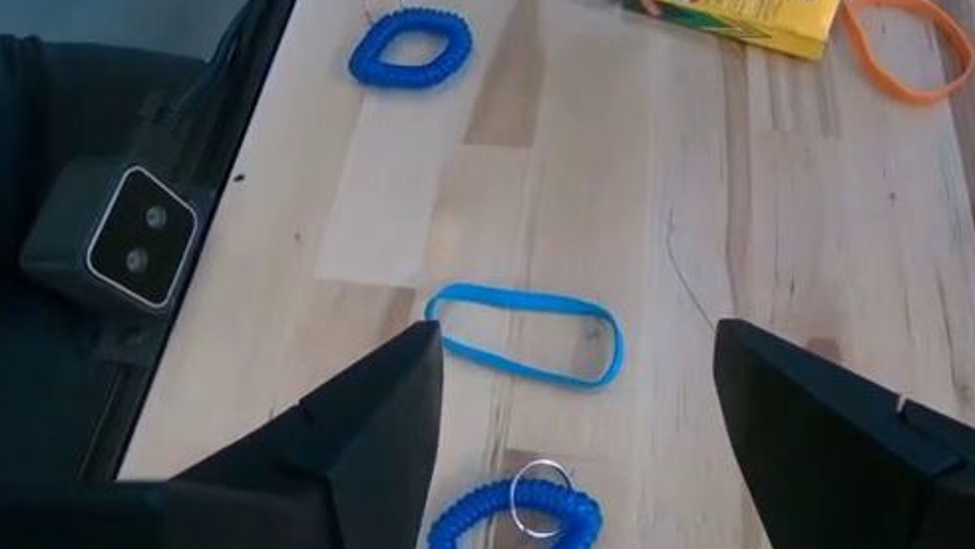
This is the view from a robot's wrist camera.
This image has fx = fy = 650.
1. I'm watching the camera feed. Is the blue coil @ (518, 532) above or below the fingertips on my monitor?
Below
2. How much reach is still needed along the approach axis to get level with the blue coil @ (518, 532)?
7.1 centimetres
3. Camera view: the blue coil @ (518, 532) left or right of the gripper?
Left
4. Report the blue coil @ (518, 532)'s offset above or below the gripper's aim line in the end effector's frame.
11.4 centimetres down
